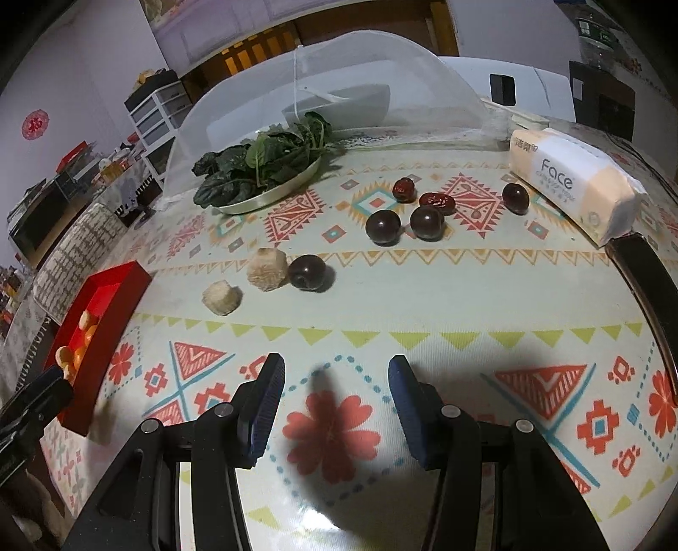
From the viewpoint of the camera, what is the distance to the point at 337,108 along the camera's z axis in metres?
0.292

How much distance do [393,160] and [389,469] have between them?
0.322 m

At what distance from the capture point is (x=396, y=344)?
0.148 meters

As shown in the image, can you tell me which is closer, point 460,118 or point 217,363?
point 217,363

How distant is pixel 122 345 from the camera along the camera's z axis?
224 mm

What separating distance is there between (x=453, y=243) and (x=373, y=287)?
0.074m

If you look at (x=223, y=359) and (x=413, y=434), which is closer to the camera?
(x=413, y=434)

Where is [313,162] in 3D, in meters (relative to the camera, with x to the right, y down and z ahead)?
(-0.027, -0.162, 0.295)

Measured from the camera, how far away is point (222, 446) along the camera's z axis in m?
0.058

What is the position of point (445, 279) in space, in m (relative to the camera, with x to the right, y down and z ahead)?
(0.075, -0.009, 0.166)

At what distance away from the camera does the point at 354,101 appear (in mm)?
288

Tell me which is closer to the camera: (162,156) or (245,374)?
(245,374)

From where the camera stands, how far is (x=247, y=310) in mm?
199

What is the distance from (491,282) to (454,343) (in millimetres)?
55

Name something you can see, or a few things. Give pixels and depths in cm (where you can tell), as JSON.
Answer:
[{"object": "mesh food cover", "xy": [382, 64]}, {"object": "tissue pack", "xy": [572, 182]}, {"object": "dark round fruit", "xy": [307, 271], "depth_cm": 17.7}]

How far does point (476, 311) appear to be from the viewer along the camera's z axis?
5.69 inches

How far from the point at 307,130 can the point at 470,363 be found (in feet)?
1.052

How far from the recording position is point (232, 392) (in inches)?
6.13
